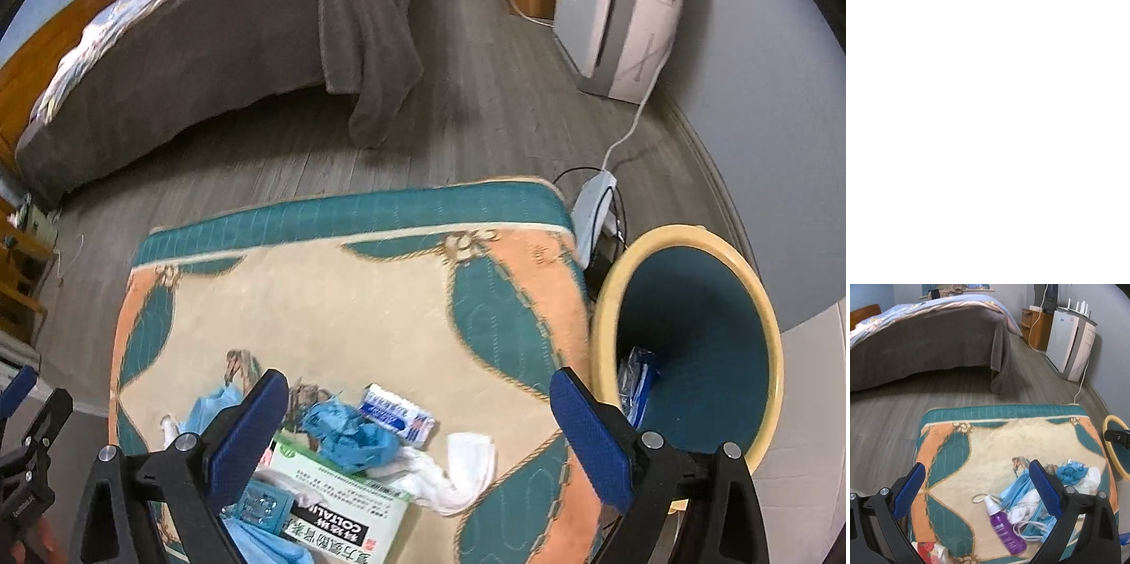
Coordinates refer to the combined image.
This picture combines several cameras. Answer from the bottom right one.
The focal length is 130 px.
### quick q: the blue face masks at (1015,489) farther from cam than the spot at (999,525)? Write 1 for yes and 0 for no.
1

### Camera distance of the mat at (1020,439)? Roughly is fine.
It's roughly 31 centimeters from the lens.

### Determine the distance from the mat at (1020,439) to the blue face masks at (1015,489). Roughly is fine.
My estimate is 13 centimeters.

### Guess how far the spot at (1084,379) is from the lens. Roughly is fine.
93 centimeters.

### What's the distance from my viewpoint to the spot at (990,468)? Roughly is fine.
Estimated at 26 centimeters.

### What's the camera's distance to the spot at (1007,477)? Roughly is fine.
Approximately 25 centimeters.

